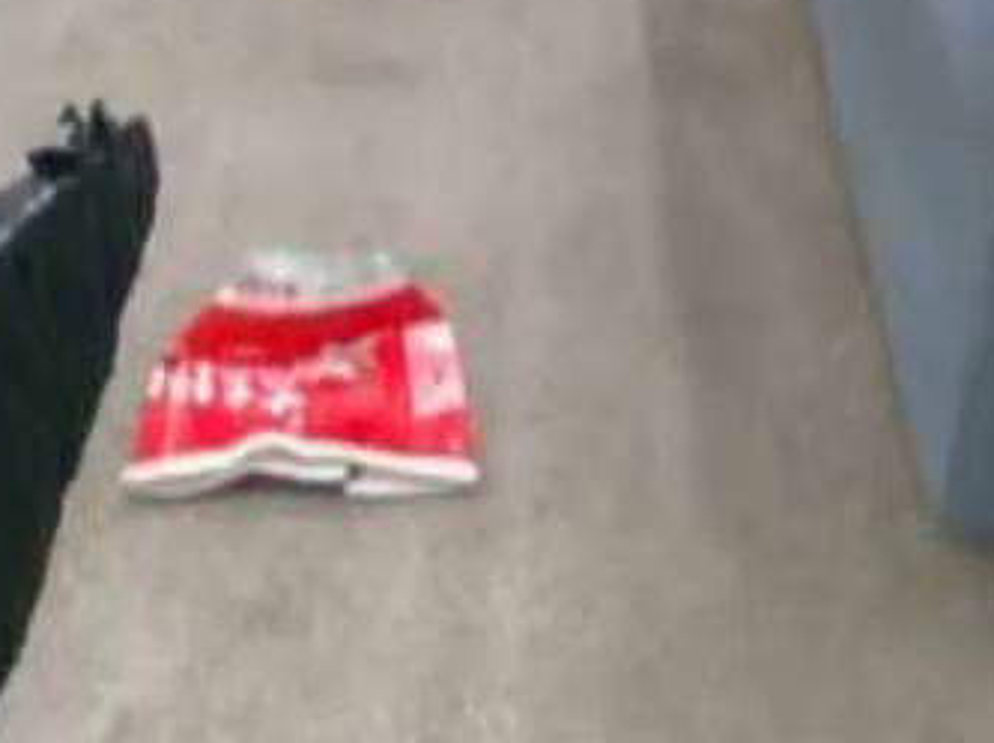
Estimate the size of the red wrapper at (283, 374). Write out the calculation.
Real size ≈ 15.6 cm
Endpoints: (150, 374), (464, 374)
Size in the image = 464 − 150 = 314 px
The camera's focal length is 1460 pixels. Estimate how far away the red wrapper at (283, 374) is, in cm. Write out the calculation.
Depth = focal length × real size / size in the image = 1460 × 15.6 / 314 = 72.5 cm
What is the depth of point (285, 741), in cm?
62.2
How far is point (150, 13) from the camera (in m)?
1.004
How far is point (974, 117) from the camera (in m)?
0.628
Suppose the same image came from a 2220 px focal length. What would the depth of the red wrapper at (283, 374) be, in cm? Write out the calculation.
Depth = focal length × real size / size in the image = 2220 × 15.6 / 314 = 110.3 cm
